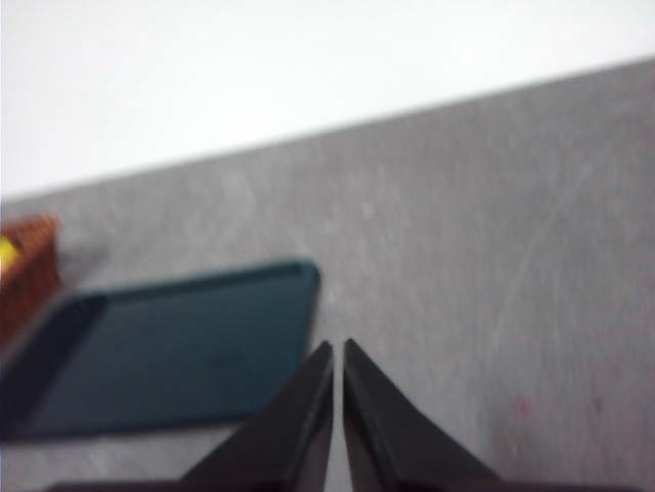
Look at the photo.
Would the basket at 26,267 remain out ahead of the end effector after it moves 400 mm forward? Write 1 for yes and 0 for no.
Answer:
0
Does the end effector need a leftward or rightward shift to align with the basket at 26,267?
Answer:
Left.
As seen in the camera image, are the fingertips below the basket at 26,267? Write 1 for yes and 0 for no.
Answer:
1.
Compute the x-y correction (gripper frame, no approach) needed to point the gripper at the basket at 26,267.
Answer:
Left 299 mm, down 110 mm.
